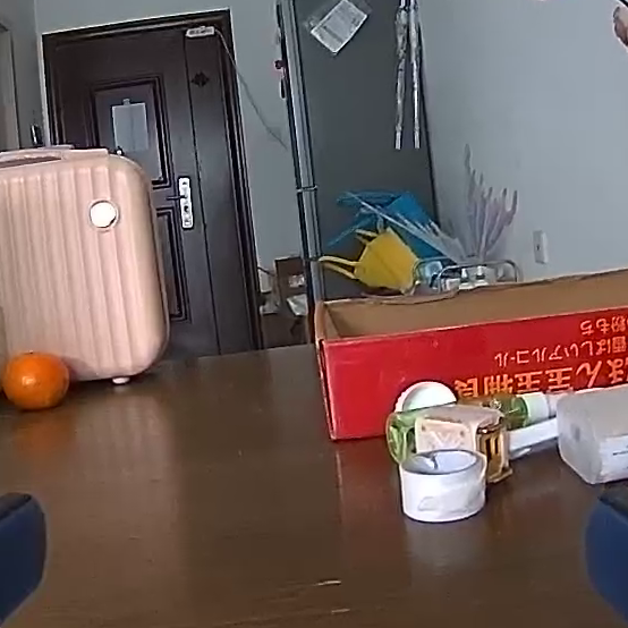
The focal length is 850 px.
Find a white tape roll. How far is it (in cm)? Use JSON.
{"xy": [446, 483], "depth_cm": 40.7}
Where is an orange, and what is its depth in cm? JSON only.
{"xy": [36, 381], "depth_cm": 75.1}
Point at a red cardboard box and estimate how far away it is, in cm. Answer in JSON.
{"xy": [603, 329], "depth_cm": 56.0}
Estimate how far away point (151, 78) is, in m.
4.97
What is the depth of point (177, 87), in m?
4.99
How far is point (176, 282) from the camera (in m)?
5.08
